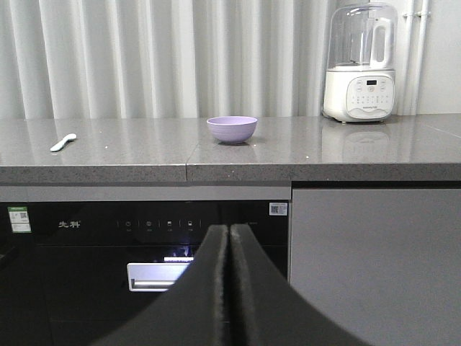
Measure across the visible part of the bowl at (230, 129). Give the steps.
Physical size ≈ 11.2 cm
Edges: (209, 129), (254, 129)
Size in pixels = 254 - 209 = 45 px
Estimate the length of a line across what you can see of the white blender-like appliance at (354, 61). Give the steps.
Physical size ≈ 22.6 cm
Edges: (327, 61), (393, 63)
Size in pixels = √((393 - 327)² + (63 - 61)²) = 66 px
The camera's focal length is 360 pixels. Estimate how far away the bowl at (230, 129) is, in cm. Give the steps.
Distance = focal length × physical size / size in pixels = 360 × 11.2 / 45 = 89.6 cm
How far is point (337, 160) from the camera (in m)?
0.75
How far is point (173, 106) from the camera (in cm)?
139.2
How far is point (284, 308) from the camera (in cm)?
7.1
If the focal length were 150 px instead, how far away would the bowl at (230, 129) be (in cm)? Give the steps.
Distance = focal length × physical size / size in pixels = 150 × 11.2 / 45 = 37.3 cm
